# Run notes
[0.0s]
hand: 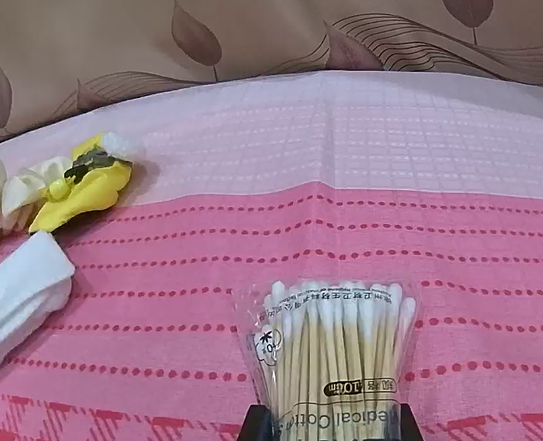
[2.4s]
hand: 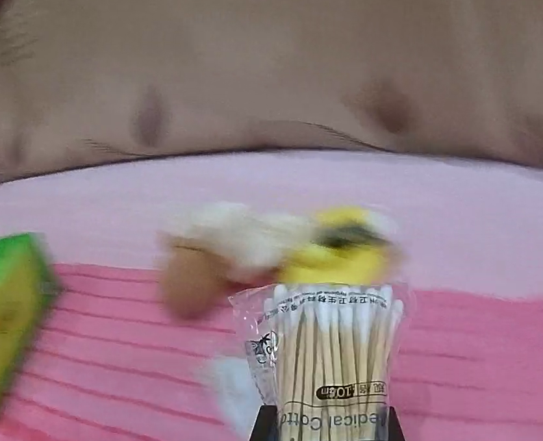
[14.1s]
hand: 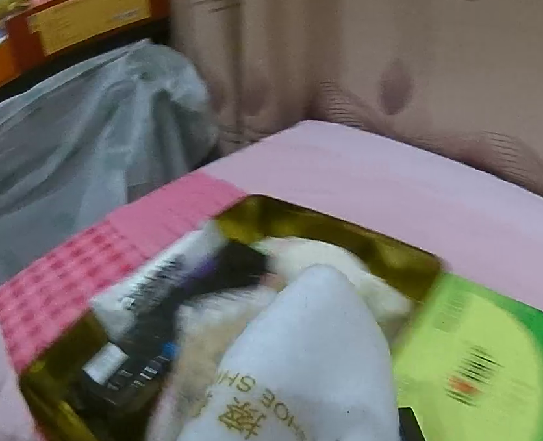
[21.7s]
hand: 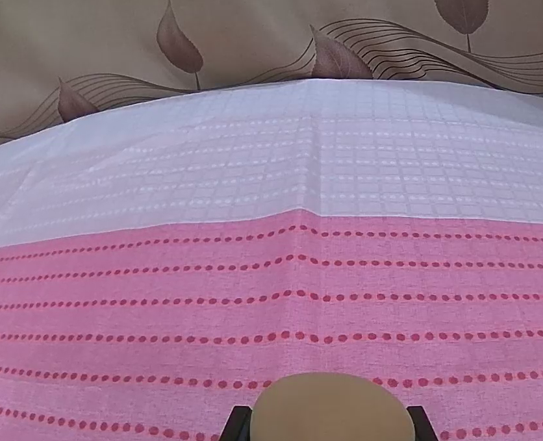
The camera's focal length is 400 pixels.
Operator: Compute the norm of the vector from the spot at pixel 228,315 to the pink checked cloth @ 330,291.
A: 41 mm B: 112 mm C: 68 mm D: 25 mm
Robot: A
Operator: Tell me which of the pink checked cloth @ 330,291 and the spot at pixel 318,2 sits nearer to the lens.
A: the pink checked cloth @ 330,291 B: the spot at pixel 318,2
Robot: A
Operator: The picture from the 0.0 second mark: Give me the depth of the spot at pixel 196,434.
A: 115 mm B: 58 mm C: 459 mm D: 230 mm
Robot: A
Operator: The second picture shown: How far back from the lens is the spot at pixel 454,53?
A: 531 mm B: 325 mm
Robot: B
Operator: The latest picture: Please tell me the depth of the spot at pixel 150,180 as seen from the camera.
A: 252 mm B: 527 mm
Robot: A
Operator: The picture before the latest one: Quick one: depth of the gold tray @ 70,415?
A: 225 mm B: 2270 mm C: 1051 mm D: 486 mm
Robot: A
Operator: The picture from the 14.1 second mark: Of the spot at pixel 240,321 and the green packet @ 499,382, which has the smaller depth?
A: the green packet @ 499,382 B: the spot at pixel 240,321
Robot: A
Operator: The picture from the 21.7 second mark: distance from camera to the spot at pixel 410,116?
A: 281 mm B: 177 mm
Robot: A
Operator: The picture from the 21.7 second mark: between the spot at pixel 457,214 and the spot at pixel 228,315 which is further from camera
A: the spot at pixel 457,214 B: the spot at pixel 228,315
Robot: A
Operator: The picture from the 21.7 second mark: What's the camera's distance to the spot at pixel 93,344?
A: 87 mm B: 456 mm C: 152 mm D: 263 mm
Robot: C
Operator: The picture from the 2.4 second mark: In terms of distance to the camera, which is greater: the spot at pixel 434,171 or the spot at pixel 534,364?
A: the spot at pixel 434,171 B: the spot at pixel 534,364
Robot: A
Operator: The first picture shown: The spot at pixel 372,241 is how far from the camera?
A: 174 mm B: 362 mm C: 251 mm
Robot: A
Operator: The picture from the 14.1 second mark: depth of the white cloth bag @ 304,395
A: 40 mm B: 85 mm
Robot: B
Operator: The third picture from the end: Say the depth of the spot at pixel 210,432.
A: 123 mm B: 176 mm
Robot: B
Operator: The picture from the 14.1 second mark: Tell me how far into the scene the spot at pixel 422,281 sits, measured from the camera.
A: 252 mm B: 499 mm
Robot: A
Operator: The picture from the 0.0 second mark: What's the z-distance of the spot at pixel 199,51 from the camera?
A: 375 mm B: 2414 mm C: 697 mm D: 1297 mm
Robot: A
